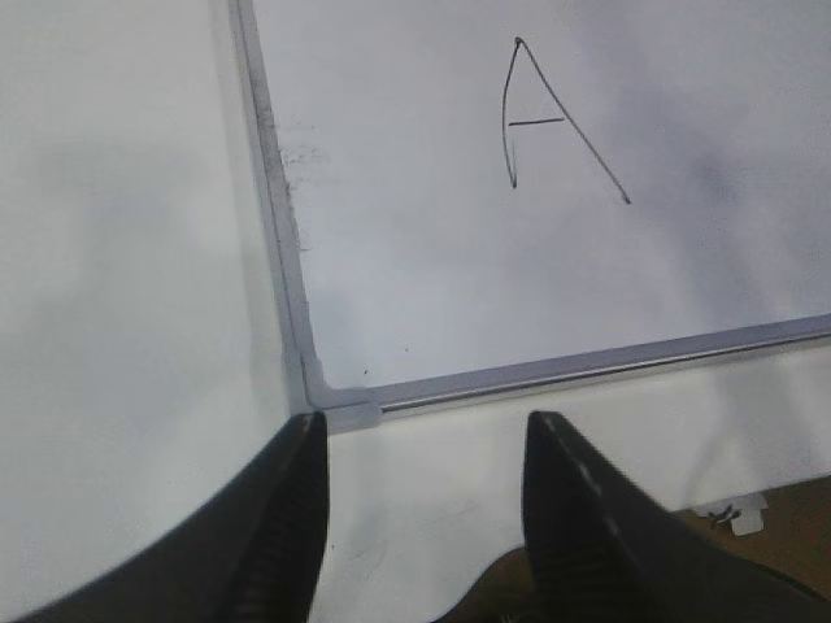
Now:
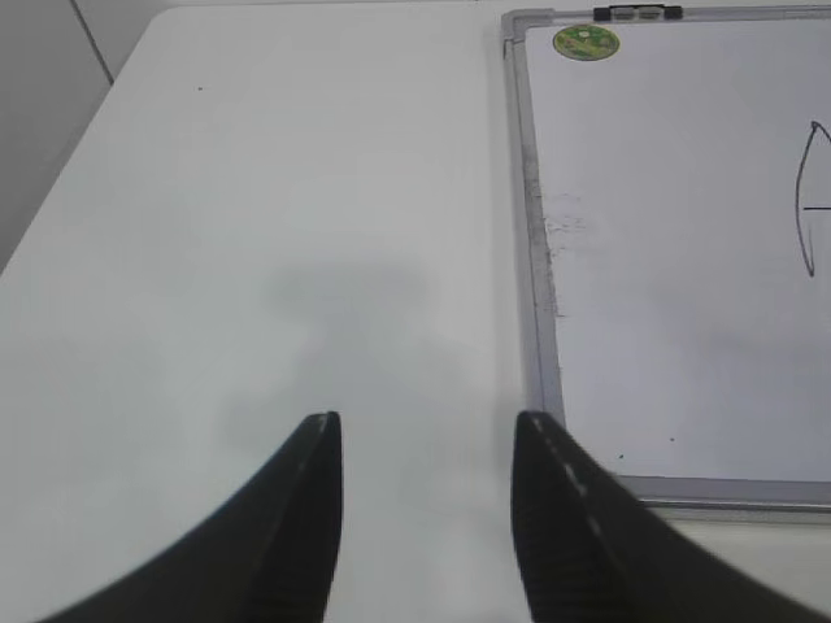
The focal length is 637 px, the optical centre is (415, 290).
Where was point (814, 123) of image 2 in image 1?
[518, 39]
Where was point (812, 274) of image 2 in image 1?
[515, 186]
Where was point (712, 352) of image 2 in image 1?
[437, 267]
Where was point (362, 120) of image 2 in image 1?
[63, 42]
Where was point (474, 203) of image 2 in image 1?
[206, 137]
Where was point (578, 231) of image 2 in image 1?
[314, 161]
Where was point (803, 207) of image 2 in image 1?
[508, 123]
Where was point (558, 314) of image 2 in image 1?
[302, 249]
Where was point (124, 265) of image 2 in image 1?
out of view
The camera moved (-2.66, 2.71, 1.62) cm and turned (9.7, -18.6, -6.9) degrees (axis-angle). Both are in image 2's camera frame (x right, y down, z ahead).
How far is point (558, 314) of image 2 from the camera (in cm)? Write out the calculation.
Same point in image 1: (302, 249)
Lens distortion: small
Corrected for the turn = (302, 249) rotated by (-9.7, 18.6, 6.9) degrees = (510, 357)
Shift in x = 510 - 558 = -48 px
Pixels from centre = 510 - 415 = 95 px
Depth = (focal length × move right - pixels from centre × move ahead) / shift = (637 × (-2.66) - 95 × 1.62) / (-48) = (-1694.42 - 153.9) / (-48) = -1848.32 / (-48) = 38.5 cm
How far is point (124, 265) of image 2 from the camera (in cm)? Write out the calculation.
Same point in image 1: out of view, so can't triangulate
Depth by eye ≈ 42.8 cm
